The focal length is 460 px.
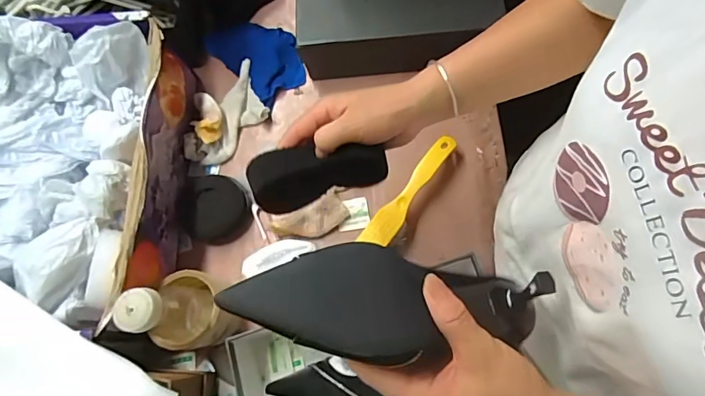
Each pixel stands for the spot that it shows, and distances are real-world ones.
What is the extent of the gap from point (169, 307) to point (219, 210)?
0.172 metres

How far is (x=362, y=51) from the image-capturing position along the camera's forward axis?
653 mm

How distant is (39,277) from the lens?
50.4 centimetres

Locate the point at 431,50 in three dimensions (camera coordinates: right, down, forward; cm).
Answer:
(11.7, -21.6, 65.5)

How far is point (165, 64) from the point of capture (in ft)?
2.068

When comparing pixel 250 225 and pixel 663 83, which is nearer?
pixel 663 83

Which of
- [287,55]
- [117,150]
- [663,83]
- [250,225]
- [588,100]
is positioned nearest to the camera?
[663,83]

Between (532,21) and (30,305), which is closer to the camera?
(532,21)

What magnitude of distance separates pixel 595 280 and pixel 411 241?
335 millimetres

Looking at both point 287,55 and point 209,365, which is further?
point 287,55

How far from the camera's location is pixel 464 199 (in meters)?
0.638

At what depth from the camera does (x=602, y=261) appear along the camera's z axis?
0.280m

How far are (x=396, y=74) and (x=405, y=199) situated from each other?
21.6cm

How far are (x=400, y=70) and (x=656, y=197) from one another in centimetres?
51.6

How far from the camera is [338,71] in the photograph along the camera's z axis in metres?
0.703

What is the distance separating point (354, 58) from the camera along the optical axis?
2.200ft

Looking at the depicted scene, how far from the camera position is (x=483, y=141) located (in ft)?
2.169

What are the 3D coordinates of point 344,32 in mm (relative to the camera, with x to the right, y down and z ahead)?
(-10, -232, 637)

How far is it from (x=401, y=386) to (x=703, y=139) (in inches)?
8.68

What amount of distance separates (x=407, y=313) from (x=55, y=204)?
45.4 centimetres

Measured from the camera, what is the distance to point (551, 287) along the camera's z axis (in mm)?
315

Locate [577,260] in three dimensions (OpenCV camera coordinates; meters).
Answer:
(0.156, 0.043, 0.308)

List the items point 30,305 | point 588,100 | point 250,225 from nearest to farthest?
1. point 588,100
2. point 30,305
3. point 250,225
